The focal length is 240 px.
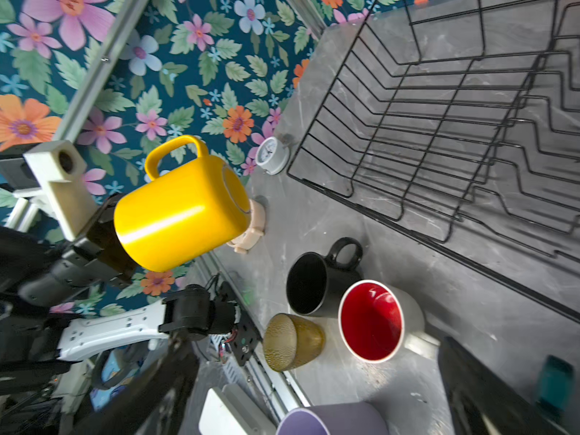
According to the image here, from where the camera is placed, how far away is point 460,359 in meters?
0.074

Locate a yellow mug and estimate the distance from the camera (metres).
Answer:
(179, 215), 0.217 metres

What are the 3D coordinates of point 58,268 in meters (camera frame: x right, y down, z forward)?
(-0.244, 0.050, 0.289)

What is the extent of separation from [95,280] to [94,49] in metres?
0.516

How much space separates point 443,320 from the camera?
29.2cm

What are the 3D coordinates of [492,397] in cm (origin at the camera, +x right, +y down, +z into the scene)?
(5.3, 4.4, 6.0)

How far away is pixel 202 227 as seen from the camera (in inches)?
8.66

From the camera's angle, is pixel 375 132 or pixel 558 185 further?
pixel 375 132

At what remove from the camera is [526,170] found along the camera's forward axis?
270mm

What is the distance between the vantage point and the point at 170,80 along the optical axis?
2.094ft

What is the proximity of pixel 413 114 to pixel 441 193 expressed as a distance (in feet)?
0.515

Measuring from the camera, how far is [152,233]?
22.4cm

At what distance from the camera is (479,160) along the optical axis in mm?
311

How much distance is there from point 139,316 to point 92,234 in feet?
0.901

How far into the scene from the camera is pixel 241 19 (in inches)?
26.21

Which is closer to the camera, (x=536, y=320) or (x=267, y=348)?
(x=536, y=320)

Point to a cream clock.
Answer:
(248,229)

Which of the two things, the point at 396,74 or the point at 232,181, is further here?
the point at 396,74

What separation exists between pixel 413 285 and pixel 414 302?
2.8 cm
